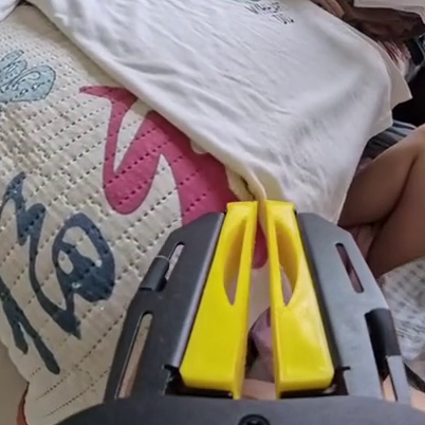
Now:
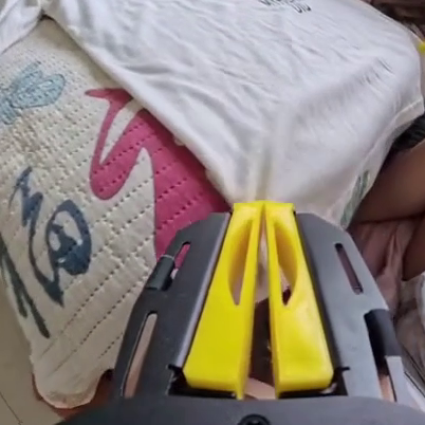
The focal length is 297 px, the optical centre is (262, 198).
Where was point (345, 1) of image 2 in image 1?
[321, 15]
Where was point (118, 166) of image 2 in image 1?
[136, 175]
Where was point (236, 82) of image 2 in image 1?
[242, 91]
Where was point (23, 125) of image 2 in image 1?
[9, 122]
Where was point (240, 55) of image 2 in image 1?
[240, 63]
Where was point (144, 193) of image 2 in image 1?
[170, 207]
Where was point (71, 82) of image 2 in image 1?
[62, 77]
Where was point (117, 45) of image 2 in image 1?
[113, 40]
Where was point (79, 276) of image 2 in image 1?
[100, 302]
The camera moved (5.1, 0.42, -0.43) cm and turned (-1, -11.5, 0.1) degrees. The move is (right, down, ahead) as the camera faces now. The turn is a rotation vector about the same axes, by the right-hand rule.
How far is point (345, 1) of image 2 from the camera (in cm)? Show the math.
Same point in image 1: (321, 15)
Lens distortion: too large to triangulate
Estimated depth ≈ 42.4 cm
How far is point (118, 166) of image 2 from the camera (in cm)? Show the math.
Same point in image 1: (136, 175)
Lens distortion: too large to triangulate
Estimated depth ≈ 16.9 cm
